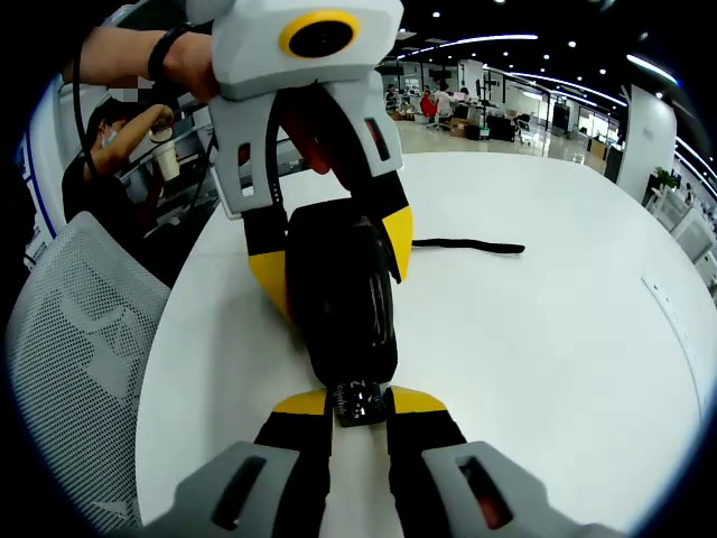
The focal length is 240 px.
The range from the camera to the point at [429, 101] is 3.945m.
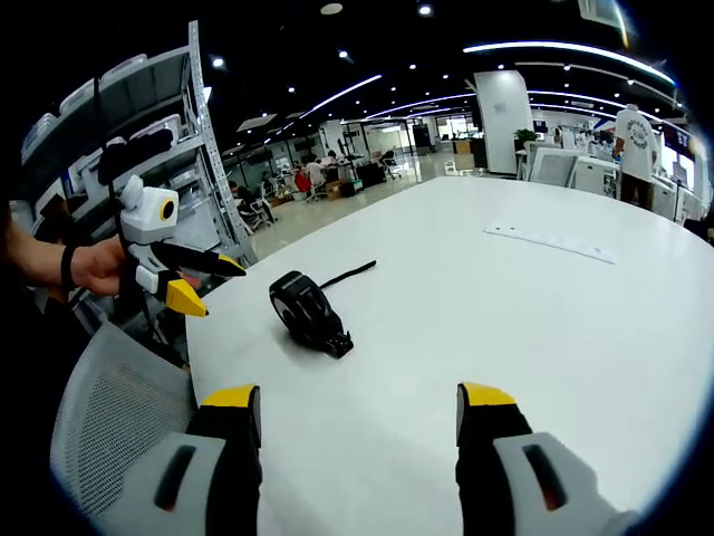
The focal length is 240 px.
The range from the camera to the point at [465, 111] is 4.639m.
